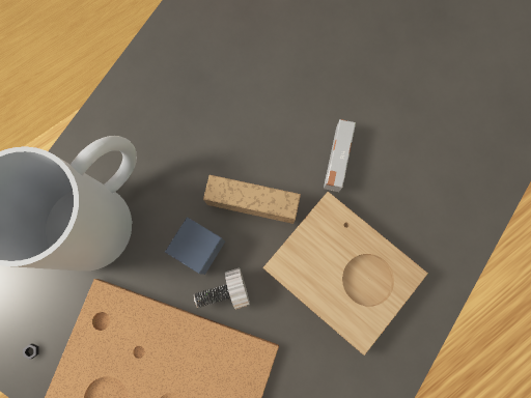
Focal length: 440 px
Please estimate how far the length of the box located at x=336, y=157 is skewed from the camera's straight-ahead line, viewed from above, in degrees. 14
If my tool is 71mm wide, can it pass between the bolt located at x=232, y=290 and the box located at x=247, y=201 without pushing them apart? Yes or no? no
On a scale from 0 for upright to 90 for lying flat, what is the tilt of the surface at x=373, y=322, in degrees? 90
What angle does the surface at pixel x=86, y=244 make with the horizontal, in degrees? 90
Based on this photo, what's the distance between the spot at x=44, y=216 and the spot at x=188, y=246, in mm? 123
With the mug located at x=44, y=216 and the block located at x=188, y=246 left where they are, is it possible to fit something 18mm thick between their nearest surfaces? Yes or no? yes
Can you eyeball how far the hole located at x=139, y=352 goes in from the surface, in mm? 4
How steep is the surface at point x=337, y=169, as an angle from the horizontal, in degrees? 0
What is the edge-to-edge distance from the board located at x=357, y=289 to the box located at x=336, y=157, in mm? 5
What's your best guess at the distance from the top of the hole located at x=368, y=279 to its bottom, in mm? 8
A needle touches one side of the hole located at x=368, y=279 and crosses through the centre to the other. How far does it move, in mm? 39
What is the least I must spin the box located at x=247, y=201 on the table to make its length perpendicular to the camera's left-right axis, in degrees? 76
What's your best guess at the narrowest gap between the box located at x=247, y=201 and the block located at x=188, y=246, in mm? 18
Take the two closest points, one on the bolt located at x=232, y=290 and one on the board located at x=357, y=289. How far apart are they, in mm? 17
